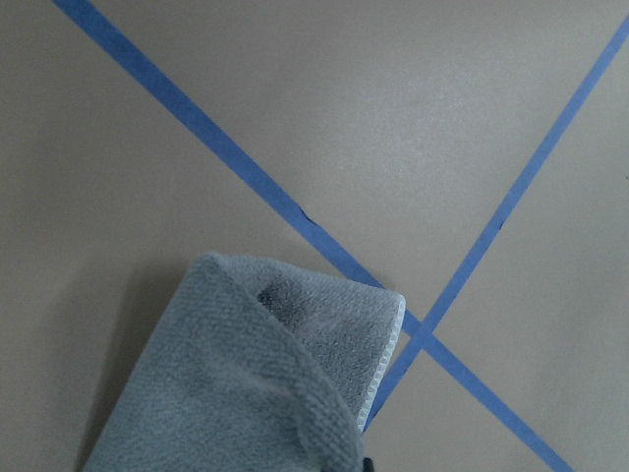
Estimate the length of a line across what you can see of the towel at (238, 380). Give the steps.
Real span ≈ 10.5 cm
Edge pixels: (142, 355), (366, 414)
Span in the image = √((366 - 142)² + (414 - 355)²) = 232 px
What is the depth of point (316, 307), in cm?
22.2
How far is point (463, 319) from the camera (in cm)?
29.9
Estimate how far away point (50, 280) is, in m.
0.200
